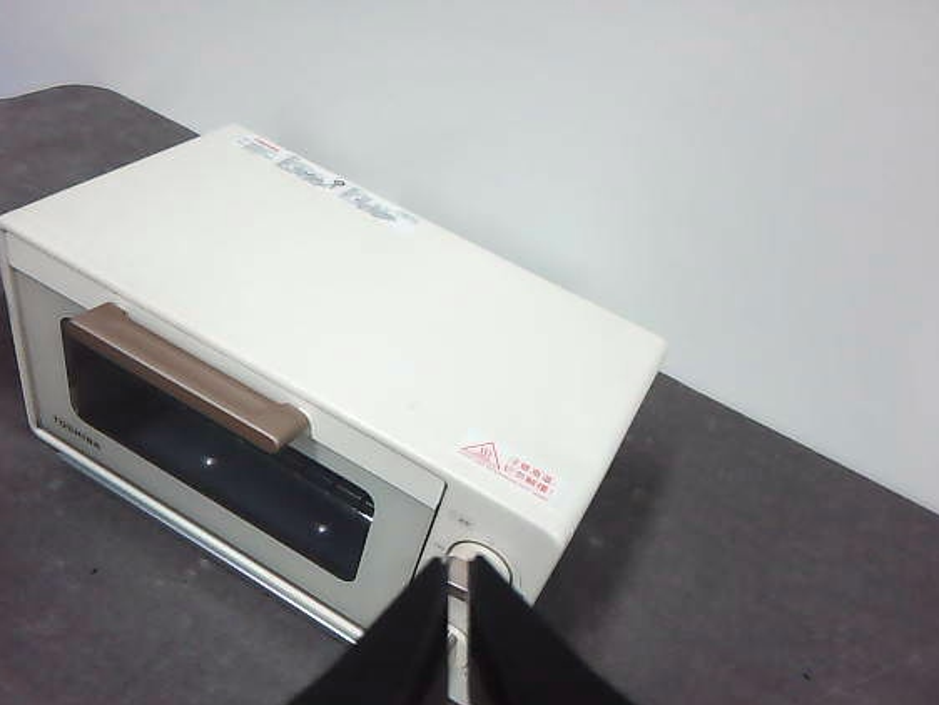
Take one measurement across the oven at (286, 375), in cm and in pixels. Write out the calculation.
Real size ≈ 26.8 cm
Edges: (200, 547), (376, 198)
Apparent size = sqrt((376 - 200)^2 + (547 - 198)^2) = 391 px
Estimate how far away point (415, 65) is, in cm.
76.3
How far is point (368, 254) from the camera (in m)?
0.481
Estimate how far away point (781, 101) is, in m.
0.636
